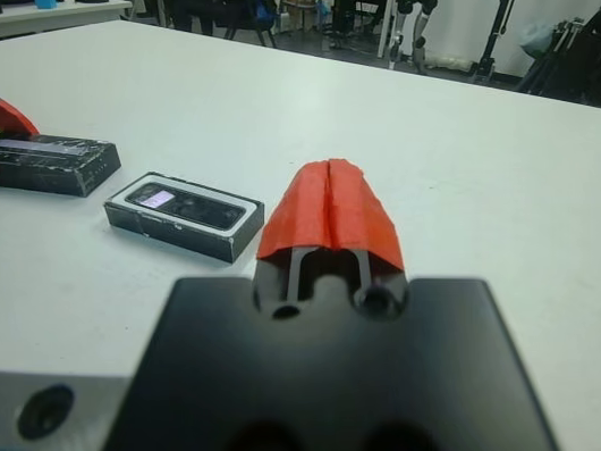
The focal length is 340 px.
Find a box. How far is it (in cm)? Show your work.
Pixel: (206, 220)
Opposite edges: (115, 194), (254, 234)
Size in the image = √((254 − 115)² + (234 − 194)²) = 145 px
True size ≈ 11.1 cm
Distance = focal length × true size / size in the image = 340 × 11.1 / 145 = 26.0 cm
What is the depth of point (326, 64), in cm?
67.1
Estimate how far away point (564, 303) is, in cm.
23.8
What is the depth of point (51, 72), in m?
0.513
